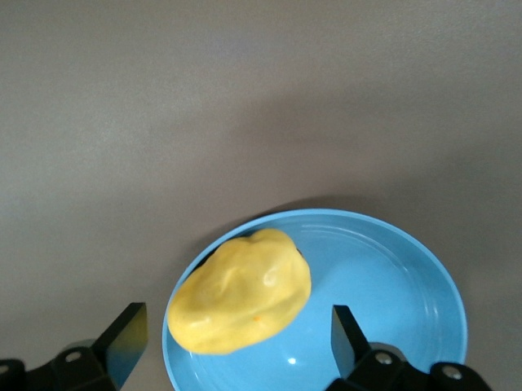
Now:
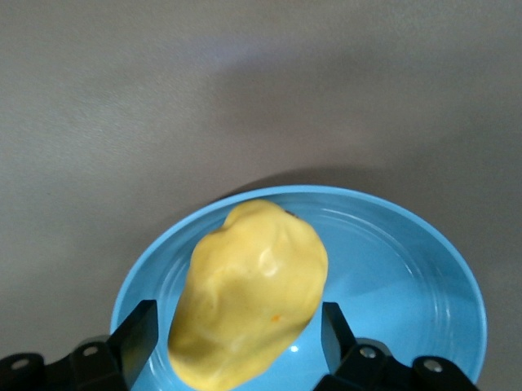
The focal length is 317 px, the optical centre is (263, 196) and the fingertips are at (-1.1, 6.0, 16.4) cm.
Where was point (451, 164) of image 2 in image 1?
[438, 195]
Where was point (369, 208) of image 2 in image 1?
[371, 228]
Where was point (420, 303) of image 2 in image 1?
[414, 308]
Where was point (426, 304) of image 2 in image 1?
[418, 309]
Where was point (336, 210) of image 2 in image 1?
[344, 228]
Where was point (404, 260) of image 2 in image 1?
[401, 271]
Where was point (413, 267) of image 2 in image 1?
[408, 277]
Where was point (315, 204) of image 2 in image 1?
[327, 222]
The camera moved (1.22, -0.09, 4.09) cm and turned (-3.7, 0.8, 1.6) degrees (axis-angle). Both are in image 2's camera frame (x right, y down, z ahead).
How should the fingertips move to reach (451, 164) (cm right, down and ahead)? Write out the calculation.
In image 1: (438, 195)
Lens distortion: small
With the camera's turn undone = (438, 195) rotated by (3.7, -0.8, -1.6) degrees = (432, 170)
Parallax in x = 432 - 451 = -19 px
Pixels from centre = 432 - 263 = 169 px
Depth = (focal length · move right - pixels from centre · move ahead) / parallax = (317 · 1.22 - 169 · 4.09) / (-19) = (386.74 - 691.21) / (-19) = -304.47 / (-19) = 16.0 cm
Right of the camera = (x - centre x) · depth / focal length = (451 - 263) · 16.0 / 317 = 9.5 cm
Down from the camera = (y - centre y) · depth / focal length = (164 - 196) · 16.0 / 317 = -1.6 cm
From the fingertips = (right, down, depth) - fingertips = (9.5, -1.6, 16.0) - (-1.1, 6.0, 16.4) = (10.6, -7.6, -0.4) cm
If I closed now, would that point be between the fingertips? no
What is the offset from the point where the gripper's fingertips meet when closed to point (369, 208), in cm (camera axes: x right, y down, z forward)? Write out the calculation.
In image 1: (371, 228)
Lens distortion: small
With the camera's turn undone = (371, 228) rotated by (3.7, -0.8, -1.6) degrees = (366, 204)
Parallax in y = 204 - 208 = -4 px, too small to triangulate
Depth by eye ≈ 15.3 cm
Right of the camera = (x - centre x) · depth / focal length = (369 - 263) · 15.3 / 317 = 5.1 cm
Down from the camera = (y - centre y) · depth / focal length = (208 - 196) · 15.3 / 317 = 0.6 cm
From the fingertips = (right, down, depth) - fingertips = (5.1, 0.6, 15.3) - (-1.1, 6.0, 16.4) = (6.2, -5.4, -1.1) cm
If I closed now, would that point be between the fingertips? no
